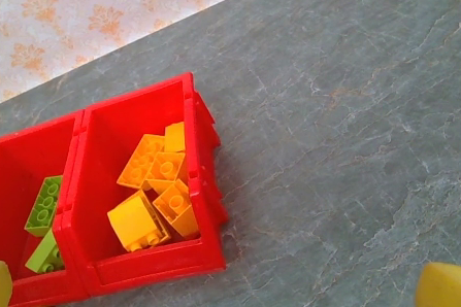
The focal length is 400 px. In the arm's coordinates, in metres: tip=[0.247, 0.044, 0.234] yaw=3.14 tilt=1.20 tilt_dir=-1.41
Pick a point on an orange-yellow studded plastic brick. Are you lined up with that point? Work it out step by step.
Orange-yellow studded plastic brick: pixel (132, 177)
Spot straight below the gripper: below the image
Error right in the image ≈ -0.152 m
Error up in the image ≈ 0.177 m
Image right, in the arm's axes = (cos(yaw), sin(yaw)) = (cos(3.14), sin(3.14)) = (-1.000, 0.002)
Image up, in the arm's axes = (-sin(yaw), cos(yaw)) = (-0.002, -1.000)
Move = error right × image right + error up × image up = -0.152 × (-1.000, 0.002) + 0.177 × (-0.002, -1.000) = (0.152, -0.177) m
New position = tip + move = (0.247, 0.044) + (0.152, -0.177) = (0.399, -0.133) m
Length of the move = √(0.152² + (-0.177)²) = 0.233 m
Lined up (within 0.02 m)? 0.233 ≥ 0.02, so no
